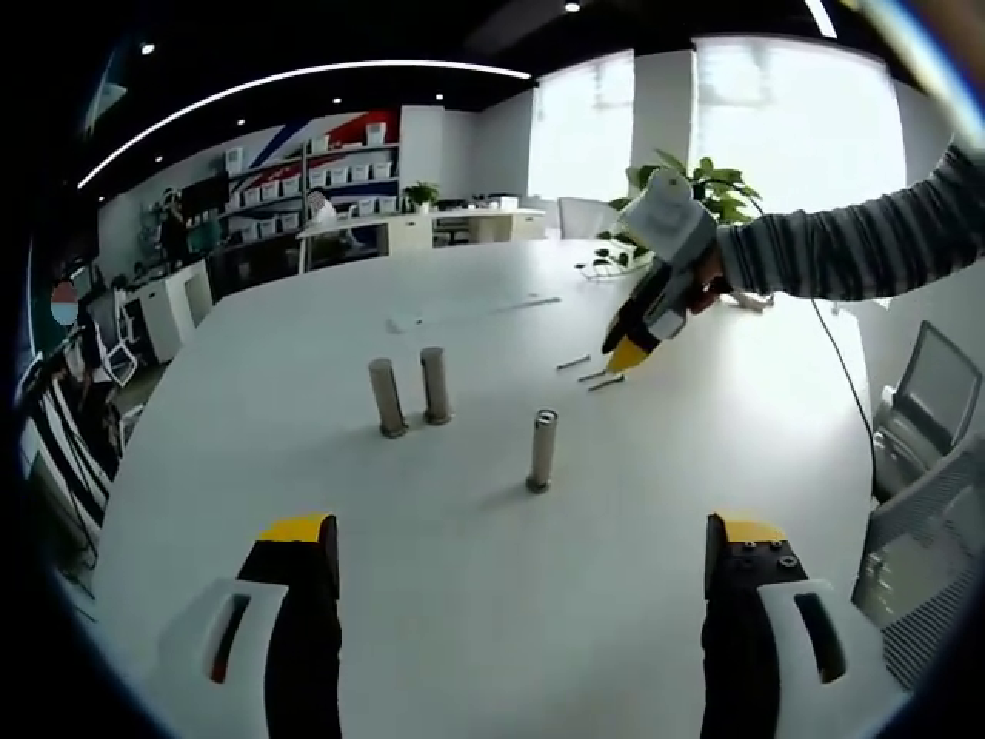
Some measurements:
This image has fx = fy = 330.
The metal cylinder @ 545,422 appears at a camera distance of nineteen centimetres.
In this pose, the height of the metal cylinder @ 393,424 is six centimetres.
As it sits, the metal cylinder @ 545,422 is six centimetres tall.
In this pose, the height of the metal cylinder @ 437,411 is six centimetres.
